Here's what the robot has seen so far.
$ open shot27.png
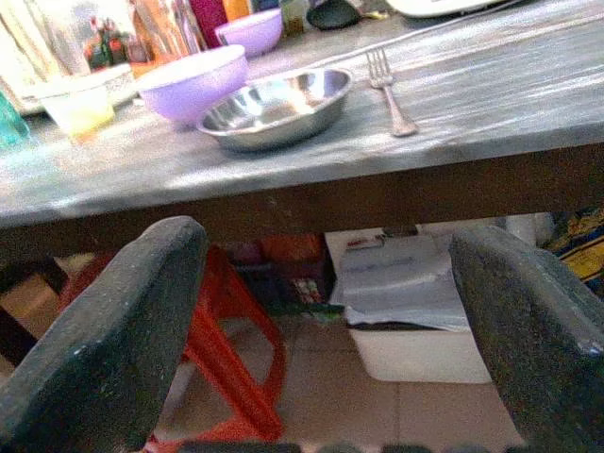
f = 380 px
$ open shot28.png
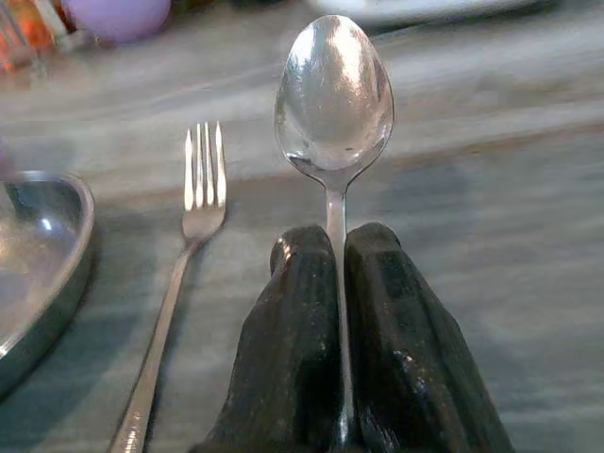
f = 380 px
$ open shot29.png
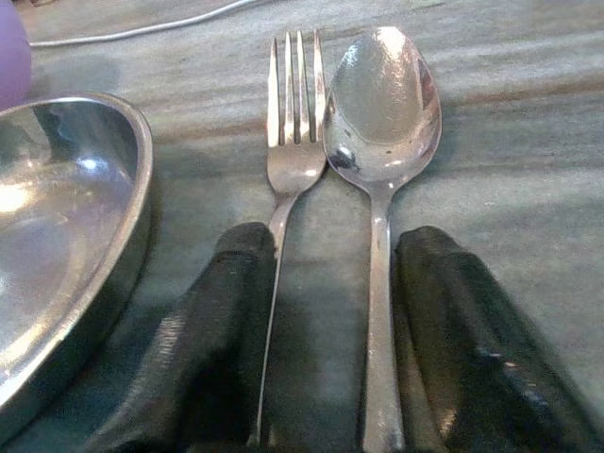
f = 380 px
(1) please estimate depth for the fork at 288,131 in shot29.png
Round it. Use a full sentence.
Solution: The range from the camera to the fork at 288,131 in shot29.png is 13 cm.
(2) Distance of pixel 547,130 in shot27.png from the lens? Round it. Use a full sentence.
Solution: The range from the camera to pixel 547,130 in shot27.png is 24 cm.
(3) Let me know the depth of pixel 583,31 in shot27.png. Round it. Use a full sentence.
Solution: The camera's distance to pixel 583,31 in shot27.png comes out to 35 cm.
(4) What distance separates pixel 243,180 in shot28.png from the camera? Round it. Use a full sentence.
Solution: By my estimate, pixel 243,180 in shot28.png is 18 cm from the camera.
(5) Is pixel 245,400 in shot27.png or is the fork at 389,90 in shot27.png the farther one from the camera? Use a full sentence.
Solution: Looking at pixel 245,400 in shot27.png and the fork at 389,90 in shot27.png, the one further back is pixel 245,400 in shot27.png.
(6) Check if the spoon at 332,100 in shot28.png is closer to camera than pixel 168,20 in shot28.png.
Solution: yes
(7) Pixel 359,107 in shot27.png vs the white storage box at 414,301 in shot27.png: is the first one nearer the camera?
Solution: yes
